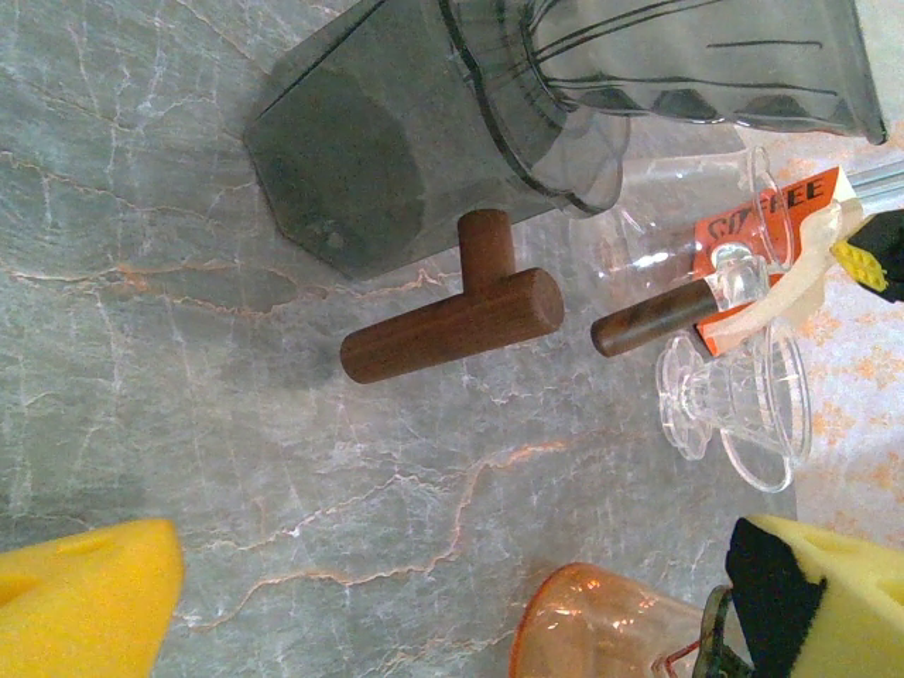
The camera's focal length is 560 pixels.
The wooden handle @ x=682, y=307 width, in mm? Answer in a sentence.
The wooden handle @ x=682, y=307 has a width of 19 millimeters.
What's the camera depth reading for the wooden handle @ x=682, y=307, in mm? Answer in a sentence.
Along the camera's viewing axis, the wooden handle @ x=682, y=307 is 285 millimeters out.
